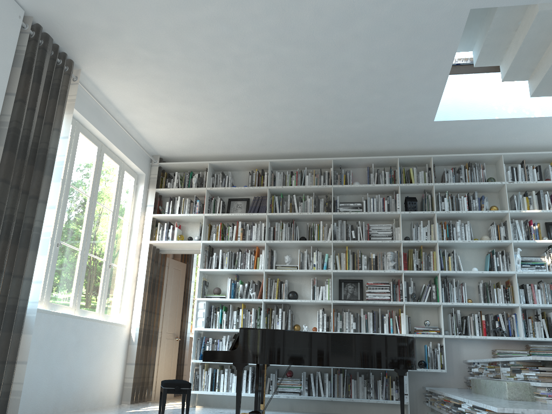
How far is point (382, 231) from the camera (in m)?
6.08
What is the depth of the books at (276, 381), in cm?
572.6
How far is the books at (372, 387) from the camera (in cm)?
554.2
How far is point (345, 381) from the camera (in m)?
5.58
